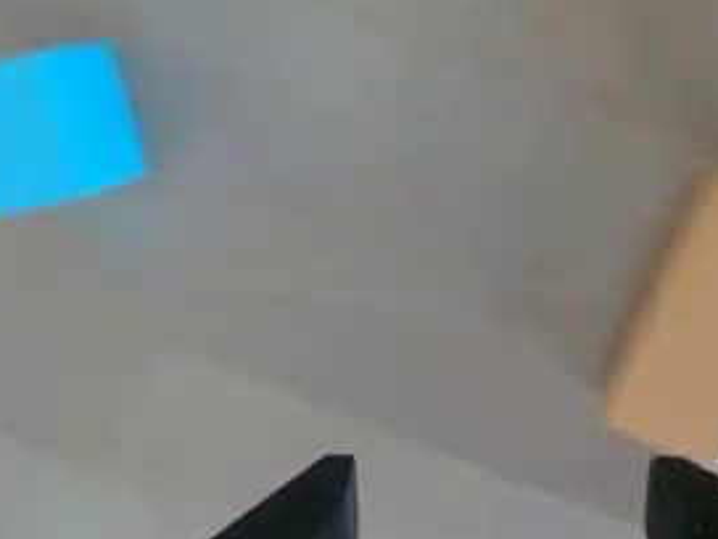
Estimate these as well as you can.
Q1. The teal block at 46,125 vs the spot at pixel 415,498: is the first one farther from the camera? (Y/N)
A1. N.

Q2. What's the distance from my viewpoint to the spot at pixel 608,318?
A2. 200 mm.

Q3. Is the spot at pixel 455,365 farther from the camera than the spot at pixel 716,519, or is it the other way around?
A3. The spot at pixel 455,365.

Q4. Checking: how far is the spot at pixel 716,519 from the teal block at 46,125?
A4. 159 mm.

